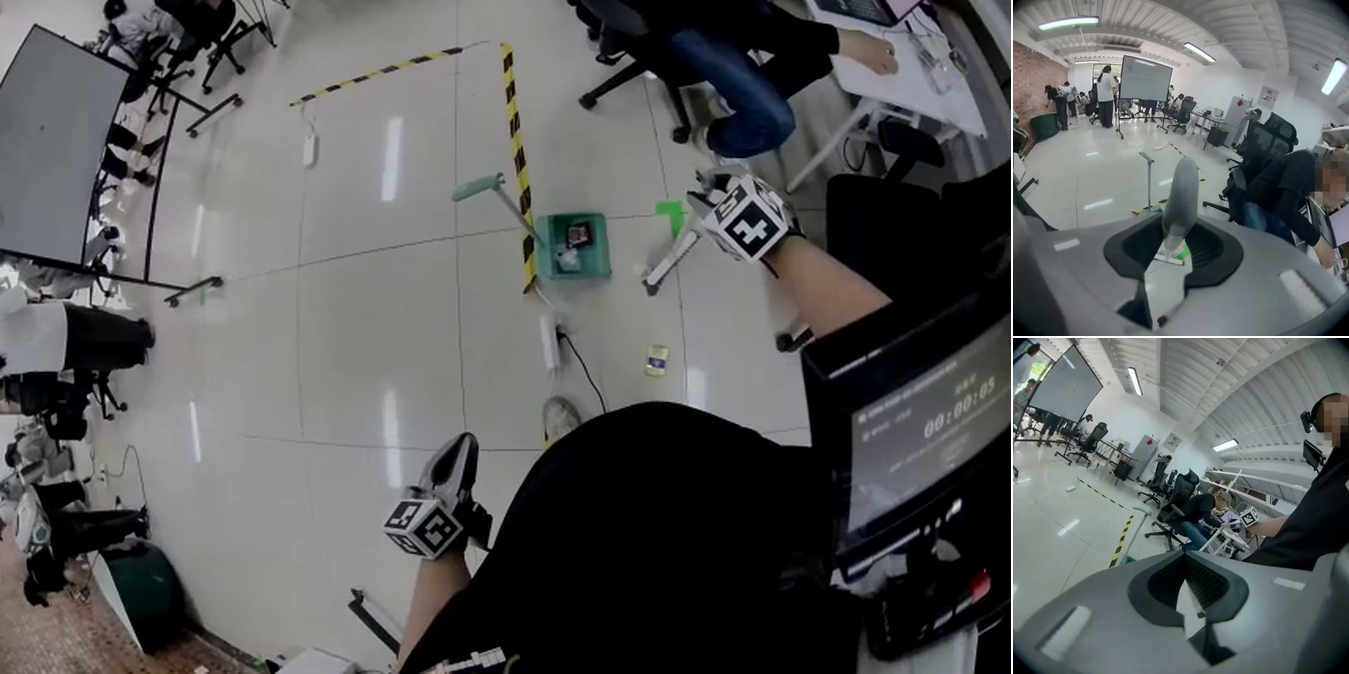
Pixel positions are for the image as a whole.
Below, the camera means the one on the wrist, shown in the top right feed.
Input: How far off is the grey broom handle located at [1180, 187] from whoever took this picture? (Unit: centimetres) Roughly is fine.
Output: 6 centimetres or so.
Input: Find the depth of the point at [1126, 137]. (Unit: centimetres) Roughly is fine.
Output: About 211 centimetres from the camera.
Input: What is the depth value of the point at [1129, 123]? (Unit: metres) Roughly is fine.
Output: 2.92 metres.
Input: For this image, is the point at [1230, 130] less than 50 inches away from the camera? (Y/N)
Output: N
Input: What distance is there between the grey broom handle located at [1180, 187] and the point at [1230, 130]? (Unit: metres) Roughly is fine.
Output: They're about 3.41 metres apart.
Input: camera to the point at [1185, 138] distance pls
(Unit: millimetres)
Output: I'd estimate 2812 millimetres.
